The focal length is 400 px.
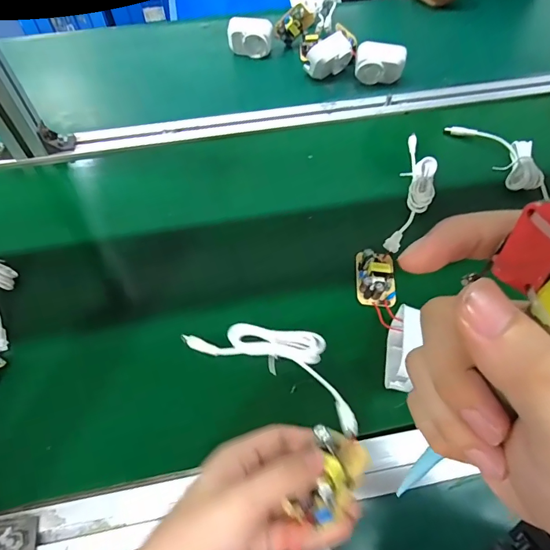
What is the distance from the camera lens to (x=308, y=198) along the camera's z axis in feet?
1.806

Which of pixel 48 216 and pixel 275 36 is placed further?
pixel 275 36

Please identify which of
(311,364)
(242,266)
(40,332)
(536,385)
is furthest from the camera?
(242,266)

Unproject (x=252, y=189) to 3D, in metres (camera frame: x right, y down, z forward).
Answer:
(-0.031, -0.117, 0.551)

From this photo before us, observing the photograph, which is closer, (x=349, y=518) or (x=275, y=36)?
(x=349, y=518)

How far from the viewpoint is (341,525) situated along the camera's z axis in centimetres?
24.3

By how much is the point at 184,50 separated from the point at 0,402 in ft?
2.036

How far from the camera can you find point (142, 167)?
0.516 meters

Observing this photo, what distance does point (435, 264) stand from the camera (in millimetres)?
142

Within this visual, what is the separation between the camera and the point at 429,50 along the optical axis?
2.678 feet

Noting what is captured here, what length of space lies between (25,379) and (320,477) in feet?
0.914

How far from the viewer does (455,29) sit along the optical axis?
0.766 metres

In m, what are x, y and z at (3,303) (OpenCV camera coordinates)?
(-0.269, 0.028, 0.399)

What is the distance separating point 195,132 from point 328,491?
1.506 feet

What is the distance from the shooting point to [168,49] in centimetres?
71.1

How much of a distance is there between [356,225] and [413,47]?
0.536 metres

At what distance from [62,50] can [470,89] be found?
0.686m

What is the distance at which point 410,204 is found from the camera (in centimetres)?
45.7

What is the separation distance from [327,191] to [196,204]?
0.584 ft

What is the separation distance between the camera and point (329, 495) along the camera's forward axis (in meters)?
0.248

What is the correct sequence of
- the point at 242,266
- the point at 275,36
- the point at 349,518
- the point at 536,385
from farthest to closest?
the point at 275,36, the point at 242,266, the point at 349,518, the point at 536,385

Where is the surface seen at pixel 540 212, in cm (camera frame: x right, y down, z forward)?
(8.0, -1.9, 12.2)

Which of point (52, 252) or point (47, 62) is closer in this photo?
point (52, 252)
